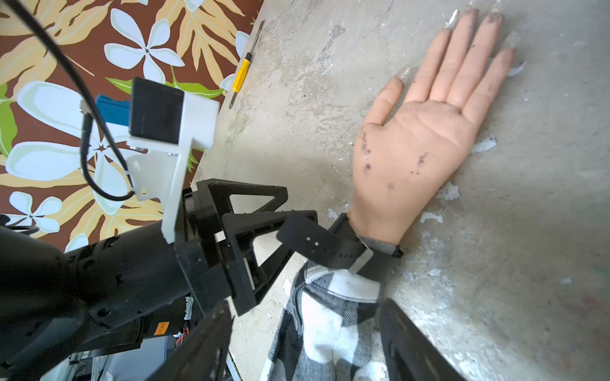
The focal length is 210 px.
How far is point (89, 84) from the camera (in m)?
0.451
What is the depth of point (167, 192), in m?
0.137
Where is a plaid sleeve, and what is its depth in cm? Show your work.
Pixel: (322, 343)
Endpoints: (282, 318), (372, 347)
Span in pixels = sqrt((372 - 282)^2 + (347 - 318)^2) = 95 px
Real span ≈ 7.3 cm
Depth = focal length * real span / span in pixels = 210 * 7.3 / 95 = 16.1 cm
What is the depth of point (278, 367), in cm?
17.5
